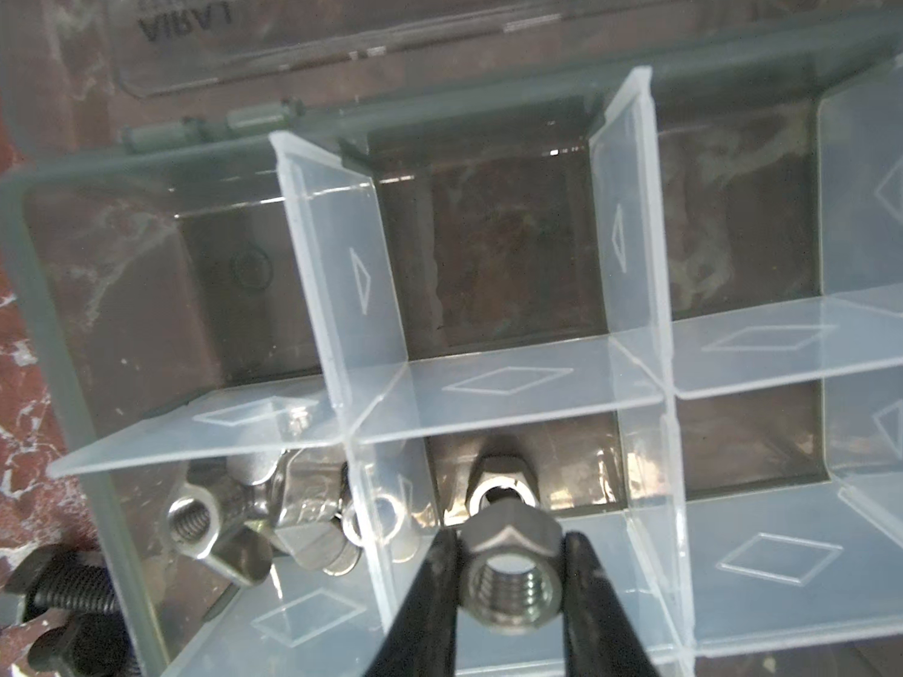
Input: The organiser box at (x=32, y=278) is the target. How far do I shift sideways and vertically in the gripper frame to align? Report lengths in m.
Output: left by 0.116, then up by 0.051
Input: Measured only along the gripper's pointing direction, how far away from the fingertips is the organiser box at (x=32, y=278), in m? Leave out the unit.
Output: 0.029
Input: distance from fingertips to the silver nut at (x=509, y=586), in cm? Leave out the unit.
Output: 0.8
